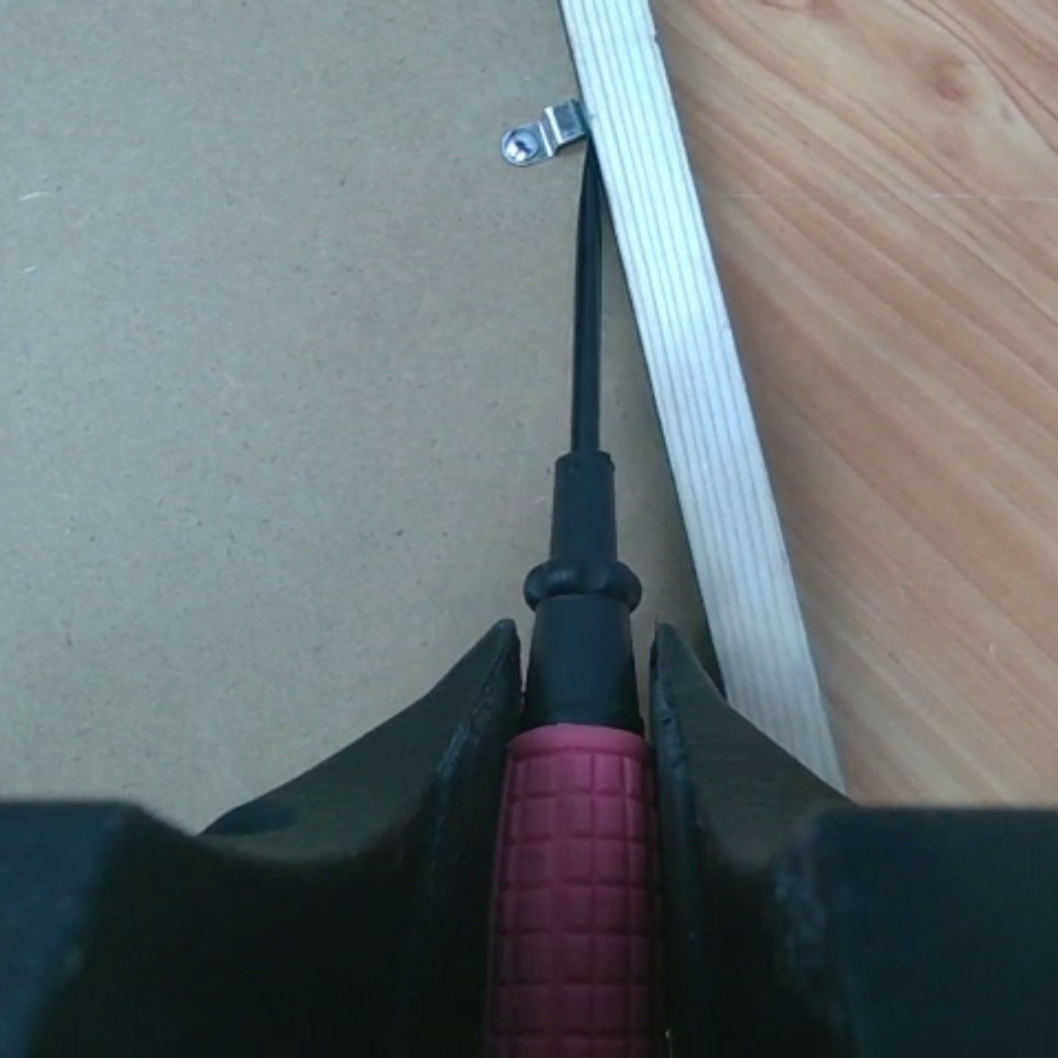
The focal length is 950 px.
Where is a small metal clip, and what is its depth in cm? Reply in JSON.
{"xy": [532, 142], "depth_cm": 17.5}
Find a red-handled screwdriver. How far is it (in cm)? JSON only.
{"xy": [576, 836], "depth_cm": 10.6}
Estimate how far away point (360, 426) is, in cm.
17.0
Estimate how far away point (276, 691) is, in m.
0.166
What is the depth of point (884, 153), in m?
0.176
